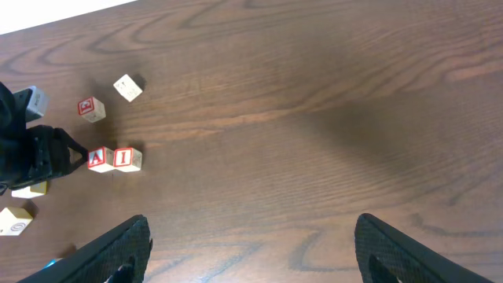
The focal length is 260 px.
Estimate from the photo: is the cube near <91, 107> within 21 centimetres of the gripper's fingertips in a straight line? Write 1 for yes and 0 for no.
0
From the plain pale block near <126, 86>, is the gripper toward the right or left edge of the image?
Right.
